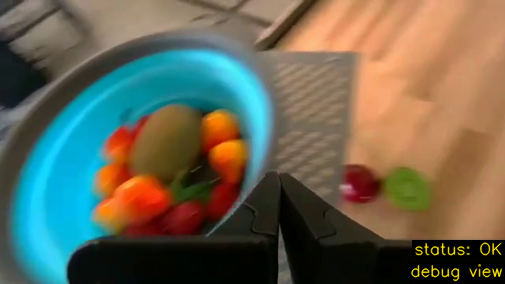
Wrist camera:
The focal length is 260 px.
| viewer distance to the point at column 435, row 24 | 42.8 centimeters |
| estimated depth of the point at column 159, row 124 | 20.0 centimeters |
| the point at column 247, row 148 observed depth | 19.7 centimeters |
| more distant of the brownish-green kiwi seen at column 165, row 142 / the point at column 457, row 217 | the point at column 457, row 217 |
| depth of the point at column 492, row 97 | 33.9 centimeters |
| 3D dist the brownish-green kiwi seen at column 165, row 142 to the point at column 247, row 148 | 6.2 centimeters |
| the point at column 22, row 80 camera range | 211.6 centimeters |
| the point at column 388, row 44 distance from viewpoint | 42.9 centimeters |
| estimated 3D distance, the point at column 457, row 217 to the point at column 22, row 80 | 290.4 centimeters |
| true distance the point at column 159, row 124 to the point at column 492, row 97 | 42.1 centimeters |
